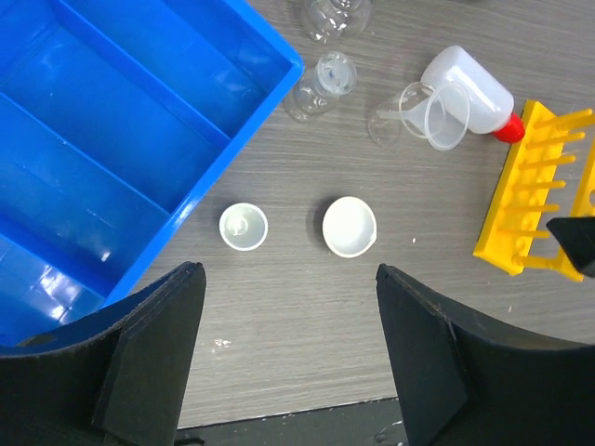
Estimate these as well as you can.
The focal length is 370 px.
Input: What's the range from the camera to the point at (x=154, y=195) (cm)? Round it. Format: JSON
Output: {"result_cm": 35}
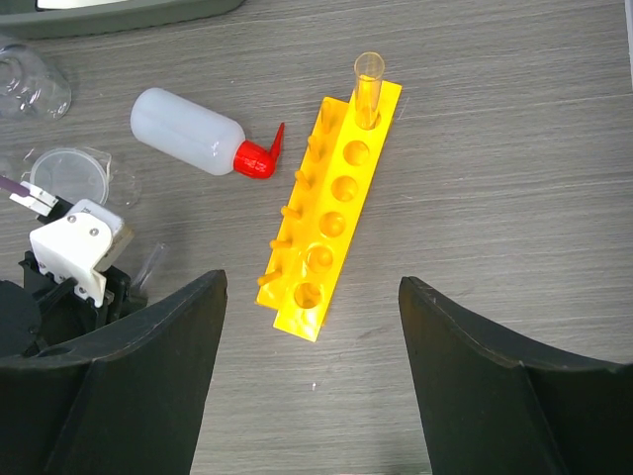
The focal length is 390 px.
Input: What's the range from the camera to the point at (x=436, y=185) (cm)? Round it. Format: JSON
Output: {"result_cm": 41}
